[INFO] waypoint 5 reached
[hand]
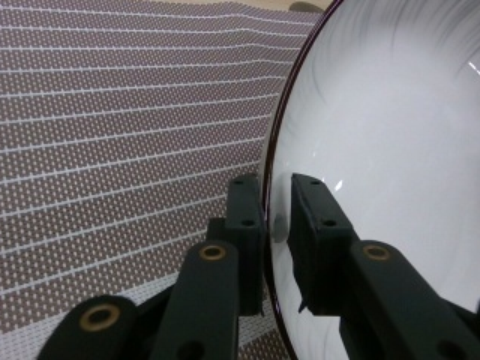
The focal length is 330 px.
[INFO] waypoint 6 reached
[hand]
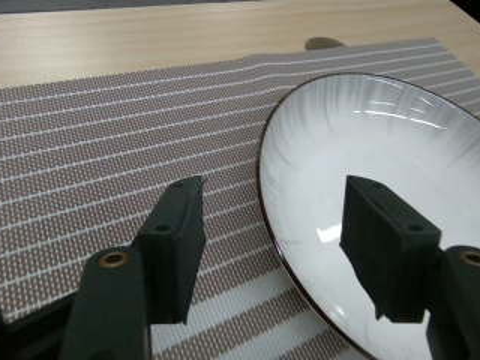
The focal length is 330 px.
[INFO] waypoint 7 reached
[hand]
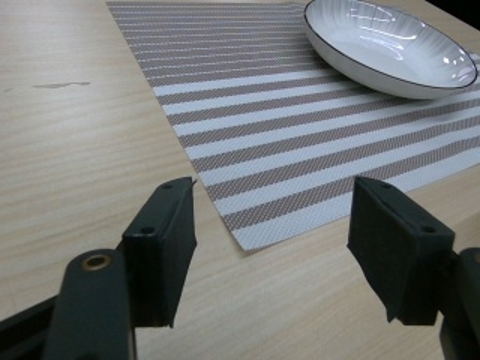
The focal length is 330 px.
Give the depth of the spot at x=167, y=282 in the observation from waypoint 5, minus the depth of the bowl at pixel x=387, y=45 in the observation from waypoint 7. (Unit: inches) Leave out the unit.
-9.9
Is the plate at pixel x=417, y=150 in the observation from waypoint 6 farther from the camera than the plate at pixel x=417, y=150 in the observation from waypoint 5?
Yes.
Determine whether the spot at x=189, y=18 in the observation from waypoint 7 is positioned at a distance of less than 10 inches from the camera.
No.
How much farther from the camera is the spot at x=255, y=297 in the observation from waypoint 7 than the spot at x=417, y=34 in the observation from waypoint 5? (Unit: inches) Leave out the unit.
1.1
